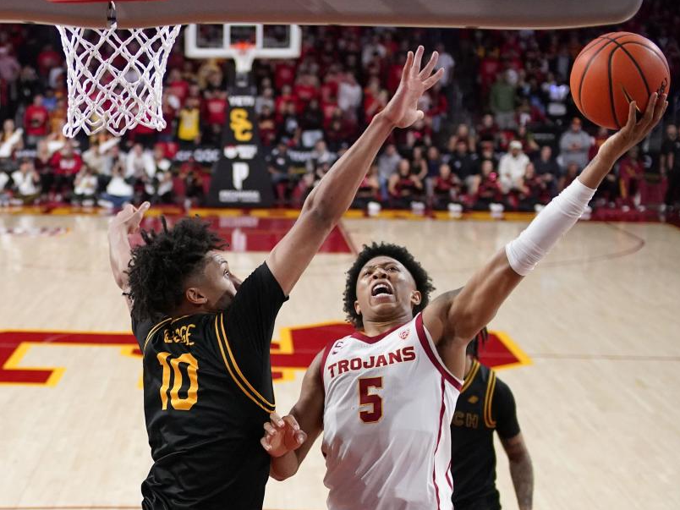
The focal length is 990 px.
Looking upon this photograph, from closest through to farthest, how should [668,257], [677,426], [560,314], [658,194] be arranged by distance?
[677,426] < [560,314] < [668,257] < [658,194]

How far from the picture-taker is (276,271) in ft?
9.23

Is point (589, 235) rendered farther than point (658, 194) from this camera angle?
No

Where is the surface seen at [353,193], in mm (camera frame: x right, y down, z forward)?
(41, -182, 2914)

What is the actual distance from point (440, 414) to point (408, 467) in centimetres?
19

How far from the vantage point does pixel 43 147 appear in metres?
17.2

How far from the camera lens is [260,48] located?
1603 cm

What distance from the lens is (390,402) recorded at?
3.05 metres

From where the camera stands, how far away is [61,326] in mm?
8739

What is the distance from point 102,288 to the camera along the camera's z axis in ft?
33.7

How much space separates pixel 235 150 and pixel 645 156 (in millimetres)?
7532

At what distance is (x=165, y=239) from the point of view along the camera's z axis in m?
3.09

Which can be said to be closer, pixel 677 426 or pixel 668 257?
pixel 677 426

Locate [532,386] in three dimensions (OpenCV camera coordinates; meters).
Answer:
(1.42, 0.97, 7.29)

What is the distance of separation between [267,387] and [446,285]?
7.86 metres

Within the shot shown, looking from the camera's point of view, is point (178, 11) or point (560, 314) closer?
point (178, 11)

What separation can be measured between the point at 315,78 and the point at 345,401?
16300mm

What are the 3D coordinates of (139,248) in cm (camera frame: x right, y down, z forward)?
(-65, -2, 318)

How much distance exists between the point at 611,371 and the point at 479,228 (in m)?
7.36

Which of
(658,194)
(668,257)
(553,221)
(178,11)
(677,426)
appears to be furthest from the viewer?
(658,194)

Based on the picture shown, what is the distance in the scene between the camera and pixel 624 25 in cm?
1950

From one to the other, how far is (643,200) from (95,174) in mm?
9697

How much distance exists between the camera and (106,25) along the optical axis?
11.8 feet
